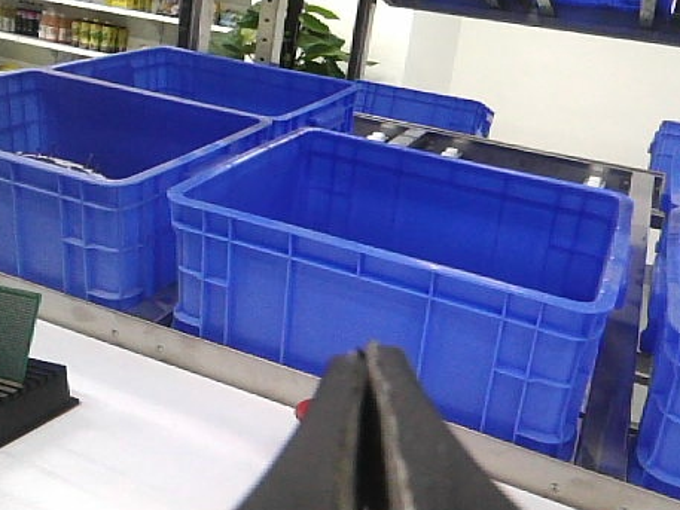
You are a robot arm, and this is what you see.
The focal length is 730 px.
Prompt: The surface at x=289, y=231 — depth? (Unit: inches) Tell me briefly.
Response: Approximately 25.2 in.

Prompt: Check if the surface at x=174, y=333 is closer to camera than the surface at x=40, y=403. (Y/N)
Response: N

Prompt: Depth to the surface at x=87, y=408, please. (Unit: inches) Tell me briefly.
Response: Approximately 25.7 in.

